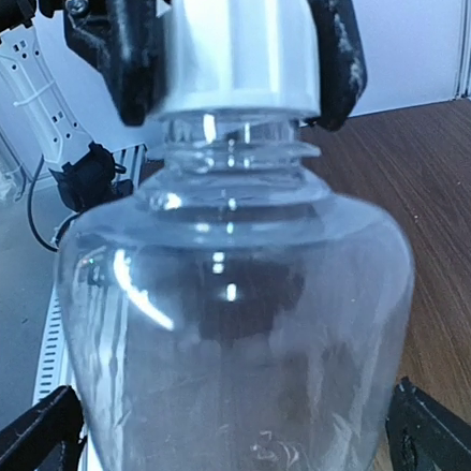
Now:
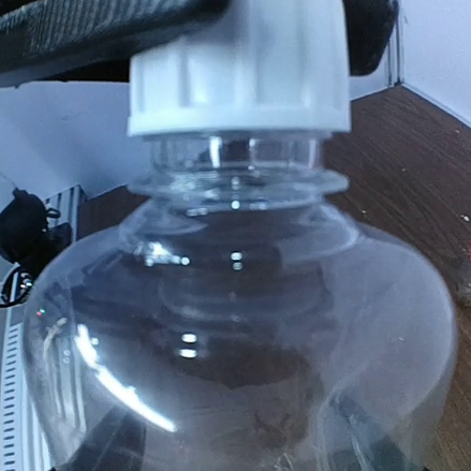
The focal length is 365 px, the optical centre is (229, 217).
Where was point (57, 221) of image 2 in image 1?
[120, 176]
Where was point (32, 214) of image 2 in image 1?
[103, 167]
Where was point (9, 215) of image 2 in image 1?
[82, 166]
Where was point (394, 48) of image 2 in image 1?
[467, 58]
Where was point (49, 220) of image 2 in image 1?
[116, 175]
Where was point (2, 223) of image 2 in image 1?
[75, 173]
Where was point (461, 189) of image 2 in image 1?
out of view
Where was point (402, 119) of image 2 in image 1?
[465, 133]
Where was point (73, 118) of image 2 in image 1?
hidden
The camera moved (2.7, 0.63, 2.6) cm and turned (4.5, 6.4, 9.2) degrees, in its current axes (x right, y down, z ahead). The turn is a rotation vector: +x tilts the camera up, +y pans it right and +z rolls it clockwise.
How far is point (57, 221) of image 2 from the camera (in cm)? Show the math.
In image 1: (120, 176)
Lens distortion: too large to triangulate
Estimated depth ≈ 61.6 cm
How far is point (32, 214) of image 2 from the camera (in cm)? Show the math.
In image 1: (103, 167)
Lens distortion: too large to triangulate
Estimated depth ≈ 44.9 cm
